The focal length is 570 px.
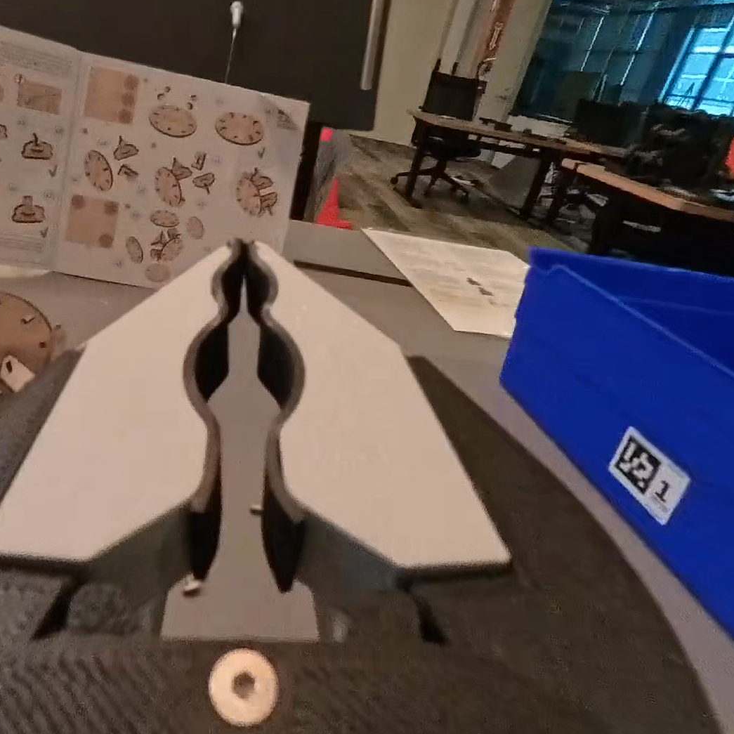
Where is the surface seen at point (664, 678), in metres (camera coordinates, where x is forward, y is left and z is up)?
(0.066, -0.027, -0.029)

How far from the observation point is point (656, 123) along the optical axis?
2446 millimetres

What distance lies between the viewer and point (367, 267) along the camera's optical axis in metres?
0.618

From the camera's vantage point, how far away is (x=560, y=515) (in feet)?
0.259

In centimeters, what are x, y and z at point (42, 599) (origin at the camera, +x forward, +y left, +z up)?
(5.8, 3.5, -2.4)

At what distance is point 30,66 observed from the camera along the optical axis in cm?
34.1

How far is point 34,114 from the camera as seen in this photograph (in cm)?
35.3

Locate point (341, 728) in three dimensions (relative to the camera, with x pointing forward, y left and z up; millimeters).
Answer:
(52, 3, -30)

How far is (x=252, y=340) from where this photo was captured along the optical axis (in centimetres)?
40.0

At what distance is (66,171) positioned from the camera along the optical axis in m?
0.379

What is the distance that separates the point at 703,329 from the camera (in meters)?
0.490

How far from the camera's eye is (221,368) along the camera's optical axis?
10.6 centimetres
